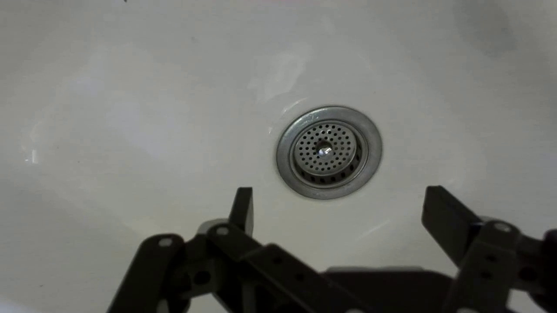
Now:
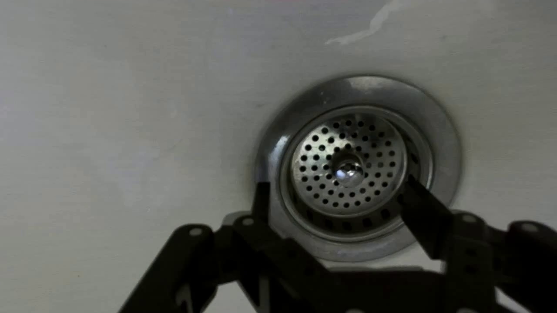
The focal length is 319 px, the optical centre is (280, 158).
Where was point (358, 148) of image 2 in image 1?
[331, 139]
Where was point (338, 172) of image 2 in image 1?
[320, 151]
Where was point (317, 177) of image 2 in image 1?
[307, 153]
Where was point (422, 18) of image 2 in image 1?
[365, 81]
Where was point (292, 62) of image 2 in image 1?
[301, 97]
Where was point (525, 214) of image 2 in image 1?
[414, 177]
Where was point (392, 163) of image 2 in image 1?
[349, 148]
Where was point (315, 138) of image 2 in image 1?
[309, 134]
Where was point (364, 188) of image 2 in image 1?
[333, 160]
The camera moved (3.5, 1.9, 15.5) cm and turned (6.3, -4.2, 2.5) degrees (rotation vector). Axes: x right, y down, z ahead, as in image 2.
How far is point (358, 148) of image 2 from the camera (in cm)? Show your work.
Same point in image 1: (331, 139)
Lens distortion: small
Corrected for the turn = (331, 139) rotated by (-6.3, 4.2, -2.5) degrees = (355, 171)
Shift in y = 171 - 148 = 23 px
Pixels from centre = 171 - 158 = 13 px
Depth = (focal length * move down - pixels from centre * move ahead) / shift = (319 * 1.9 - 13 * 15.5) / 23 = (606.1 - 201.5) / 23 = 404.6 / 23 = 17.6 cm
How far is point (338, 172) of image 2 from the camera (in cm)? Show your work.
Same point in image 1: (320, 151)
Lens distortion: small
Corrected for the turn = (320, 151) rotated by (-6.3, 4.2, -2.5) degrees = (345, 184)
Shift in y = 184 - 172 = 12 px
Pixels from centre = 184 - 158 = 26 px
Depth = (focal length * move down - pixels from centre * move ahead) / shift = (319 * 1.9 - 26 * 15.5) / 12 = (606.1 - 403) / 12 = 203.1 / 12 = 16.9 cm
